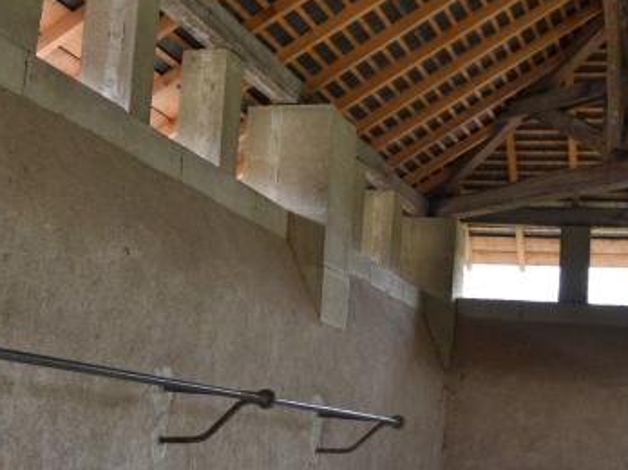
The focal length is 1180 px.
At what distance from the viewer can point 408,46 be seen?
30.6 feet

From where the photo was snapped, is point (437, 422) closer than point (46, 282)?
No

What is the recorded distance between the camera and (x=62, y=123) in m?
5.43

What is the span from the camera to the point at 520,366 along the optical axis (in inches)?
468

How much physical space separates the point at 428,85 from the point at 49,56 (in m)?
3.39

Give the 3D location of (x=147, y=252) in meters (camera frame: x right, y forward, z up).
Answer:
(-0.84, 5.91, -0.09)

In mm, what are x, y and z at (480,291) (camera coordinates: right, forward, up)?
(1818, 12985, -621)

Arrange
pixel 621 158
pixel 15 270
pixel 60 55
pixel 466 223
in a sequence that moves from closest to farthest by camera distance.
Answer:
pixel 15 270 < pixel 60 55 < pixel 621 158 < pixel 466 223

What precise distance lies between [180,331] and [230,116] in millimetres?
1861

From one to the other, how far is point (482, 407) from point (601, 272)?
2059 mm

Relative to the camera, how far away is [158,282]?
19.6 feet

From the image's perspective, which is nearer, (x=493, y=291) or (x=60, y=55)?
(x=60, y=55)

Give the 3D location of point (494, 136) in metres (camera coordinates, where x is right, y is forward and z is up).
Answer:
(1.74, 11.40, 0.95)

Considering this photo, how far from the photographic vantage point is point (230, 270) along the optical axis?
22.7 ft

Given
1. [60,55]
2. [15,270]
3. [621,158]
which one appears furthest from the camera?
[621,158]

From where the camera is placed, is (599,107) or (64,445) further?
(599,107)

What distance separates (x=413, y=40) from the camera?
9.33 metres

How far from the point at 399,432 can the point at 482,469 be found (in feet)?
5.90

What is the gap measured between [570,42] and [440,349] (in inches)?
129

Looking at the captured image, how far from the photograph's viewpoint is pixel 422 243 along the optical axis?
39.2ft

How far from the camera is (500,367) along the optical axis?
11.9 metres

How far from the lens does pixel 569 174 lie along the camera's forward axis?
35.7 ft

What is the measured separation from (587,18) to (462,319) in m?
3.36
